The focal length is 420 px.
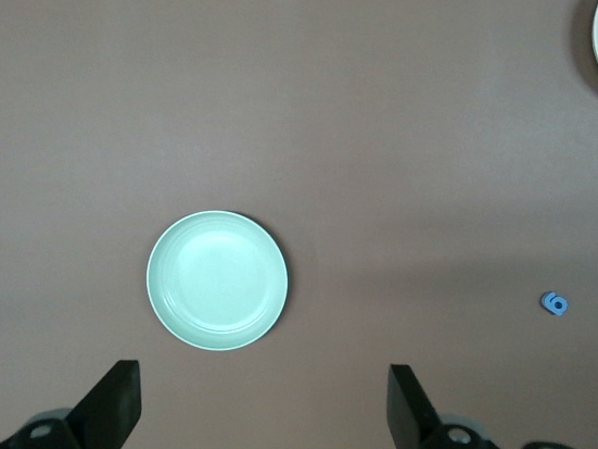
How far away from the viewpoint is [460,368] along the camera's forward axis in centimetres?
61.0

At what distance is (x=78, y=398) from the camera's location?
2.072 ft

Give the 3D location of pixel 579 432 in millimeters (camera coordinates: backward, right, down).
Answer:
(-615, 409, 303)

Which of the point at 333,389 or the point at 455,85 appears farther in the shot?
the point at 333,389

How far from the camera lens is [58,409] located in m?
0.634

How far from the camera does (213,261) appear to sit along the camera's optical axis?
0.602 metres

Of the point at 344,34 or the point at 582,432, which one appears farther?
the point at 582,432

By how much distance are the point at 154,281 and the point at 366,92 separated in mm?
396

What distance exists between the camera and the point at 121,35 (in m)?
0.584

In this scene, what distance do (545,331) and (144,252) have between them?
0.588m

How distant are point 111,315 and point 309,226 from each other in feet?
1.062

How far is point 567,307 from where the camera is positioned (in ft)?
1.961

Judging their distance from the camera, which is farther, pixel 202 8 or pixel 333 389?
pixel 333 389

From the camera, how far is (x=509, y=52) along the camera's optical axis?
57.2 cm

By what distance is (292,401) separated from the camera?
0.622m

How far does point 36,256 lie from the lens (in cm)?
61.5

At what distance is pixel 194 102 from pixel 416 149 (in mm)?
316

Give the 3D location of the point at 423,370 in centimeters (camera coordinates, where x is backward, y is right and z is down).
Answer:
(-61.2, 18.2, 21.2)

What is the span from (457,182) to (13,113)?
642mm

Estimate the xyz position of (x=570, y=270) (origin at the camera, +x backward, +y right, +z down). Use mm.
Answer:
(-595, 383, 64)

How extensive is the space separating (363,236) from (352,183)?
77mm
